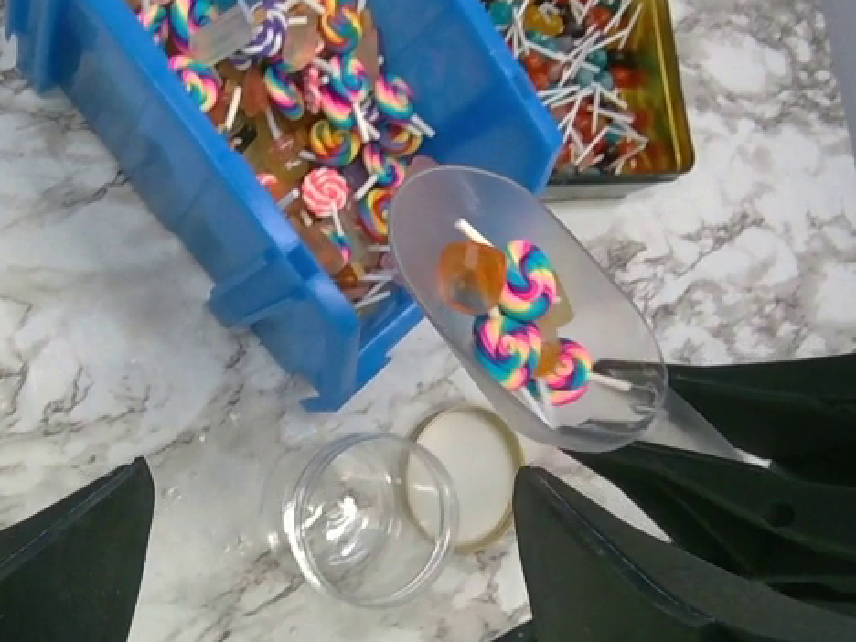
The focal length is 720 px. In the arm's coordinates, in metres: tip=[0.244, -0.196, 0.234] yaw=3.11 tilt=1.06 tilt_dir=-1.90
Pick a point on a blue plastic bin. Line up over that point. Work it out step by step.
Blue plastic bin: pixel (158, 143)
Going straight down, the gripper lands at: (137, 474)
Offset right in the image ≈ -0.009 m (as if seen from straight overhead; perspective puts the point's pixel right of the landing spot)
Offset up in the image ≈ 0.133 m
Image right, in the arm's axes = (cos(yaw), sin(yaw)) = (cos(3.11), sin(3.11)) = (-1.000, 0.032)
Image up, in the arm's axes = (-sin(yaw), cos(yaw)) = (-0.032, -1.000)
Move = offset right × image right + offset up × image up = -0.009 × (-1.000, 0.032) + 0.133 × (-0.032, -1.000) = (0.005, -0.133) m
Goal = tip + move = (0.244, -0.196) + (0.005, -0.133) = (0.249, -0.329) m
Distance to move = √(0.005² + (-0.133)²) = 0.133 m
Lined up to begin with (within 0.02 m)? 0.133 ≥ 0.02, so no
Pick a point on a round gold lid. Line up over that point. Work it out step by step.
Round gold lid: pixel (487, 467)
Going straight down, the gripper lands at: (137, 474)
Offset right in the image ≈ 0.205 m
Offset up in the image ≈ 0.003 m
Image right, in the arm's axes = (cos(yaw), sin(yaw)) = (cos(3.11), sin(3.11)) = (-1.000, 0.032)
Image up, in the arm's axes = (-sin(yaw), cos(yaw)) = (-0.032, -1.000)
Move = offset right × image right + offset up × image up = 0.205 × (-1.000, 0.032) + 0.003 × (-0.032, -1.000) = (-0.205, 0.004) m
Goal = tip + move = (0.244, -0.196) + (-0.205, 0.004) = (0.039, -0.192) m
Distance to move = √((-0.205)² + 0.004²) = 0.205 m
Lined up to begin with (within 0.02 m)? 0.205 ≥ 0.02, so no
